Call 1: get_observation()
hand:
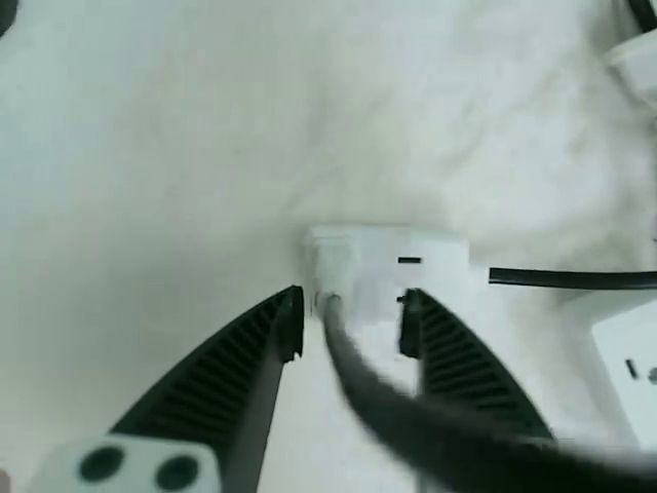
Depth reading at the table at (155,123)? I'd say 14.4cm.
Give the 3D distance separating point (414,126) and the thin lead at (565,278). It's about 6.9cm.
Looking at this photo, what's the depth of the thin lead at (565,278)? Around 15.1cm.
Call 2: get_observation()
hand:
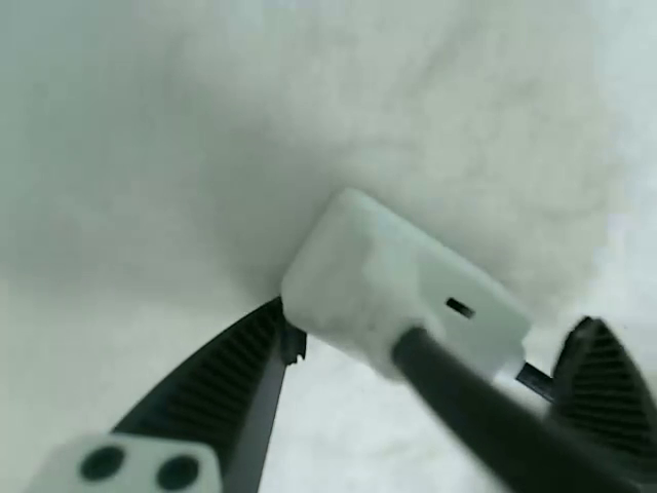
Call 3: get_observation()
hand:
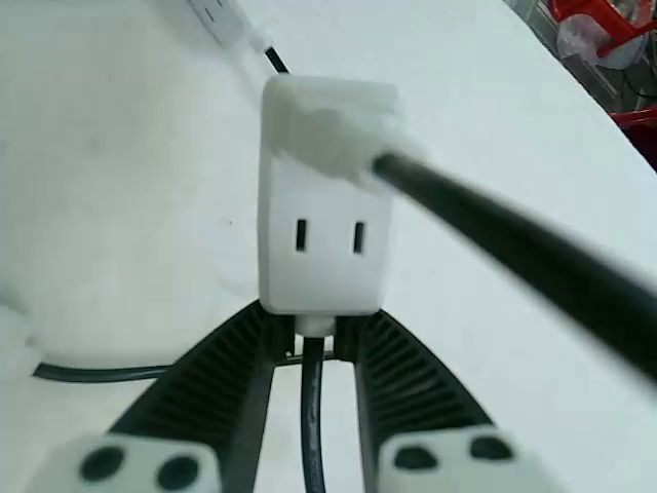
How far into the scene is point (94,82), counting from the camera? I'd say 18.8cm.
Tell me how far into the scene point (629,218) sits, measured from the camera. 37.3cm, roughly.
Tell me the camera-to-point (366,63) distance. I'd say 25.6cm.
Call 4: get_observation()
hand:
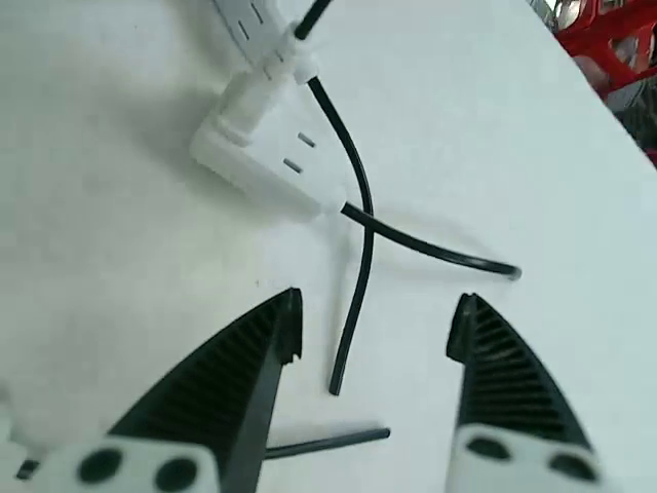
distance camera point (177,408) Roughly 8.7cm.
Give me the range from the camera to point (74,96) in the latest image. It's about 14.2cm away.
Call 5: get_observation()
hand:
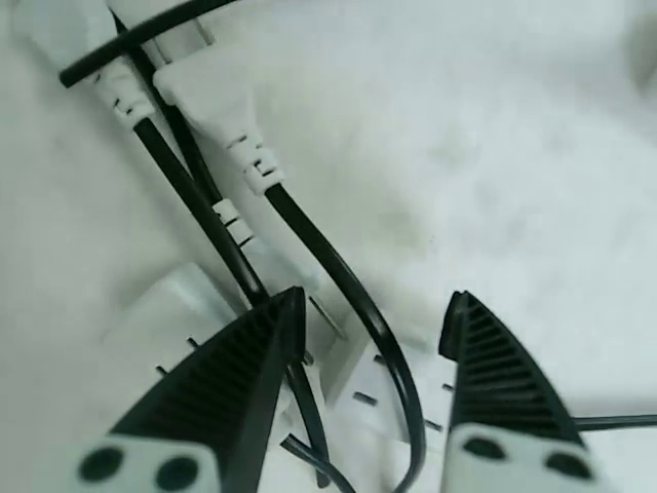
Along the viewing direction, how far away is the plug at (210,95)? Roughly 11.9cm.
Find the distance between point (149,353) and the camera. Estimated at 12.2cm.
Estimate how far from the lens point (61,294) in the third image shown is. I'd say 17.6cm.
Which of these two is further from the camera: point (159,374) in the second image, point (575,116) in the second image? Point (159,374) in the second image, by depth.
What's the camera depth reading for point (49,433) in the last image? Estimated at 14.3cm.
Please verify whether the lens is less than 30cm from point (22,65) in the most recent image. Yes
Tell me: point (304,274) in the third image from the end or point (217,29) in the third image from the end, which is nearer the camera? Point (304,274) in the third image from the end is nearer the lens.
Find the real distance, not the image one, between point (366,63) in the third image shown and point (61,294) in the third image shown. 18.8cm or so.
